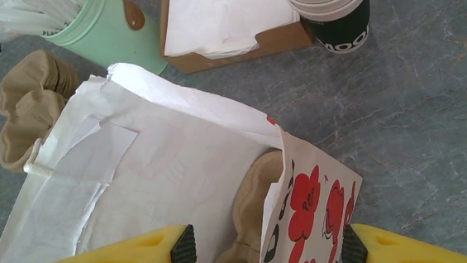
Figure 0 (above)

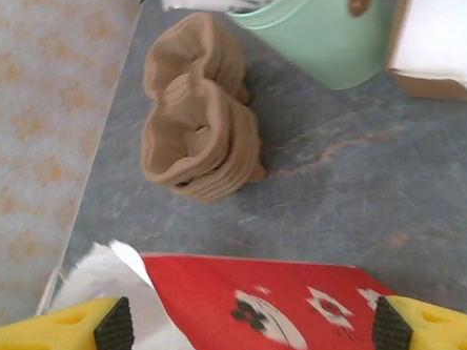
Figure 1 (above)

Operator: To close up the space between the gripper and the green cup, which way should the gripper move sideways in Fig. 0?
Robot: Left.
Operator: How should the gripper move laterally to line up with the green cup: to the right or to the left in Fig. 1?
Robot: Right.
